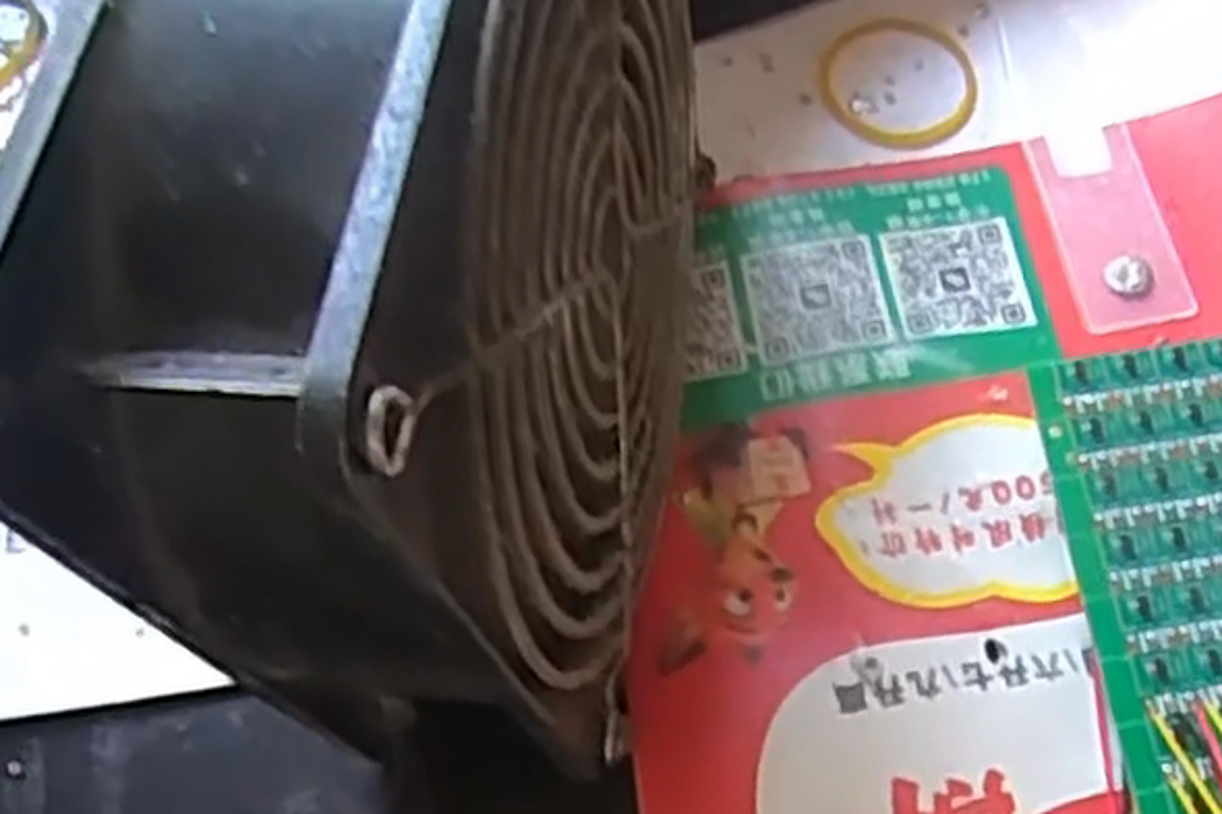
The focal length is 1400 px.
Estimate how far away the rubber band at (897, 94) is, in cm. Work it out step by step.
Opposite edges: (816, 86), (980, 88)
Physical span ≈ 3.2 cm
Span in the image = √((980 − 816)² + (88 − 86)²) = 164 px
Depth = focal length × physical span ÷ span in the image = 1400 × 3.2 ÷ 164 = 27.3 cm
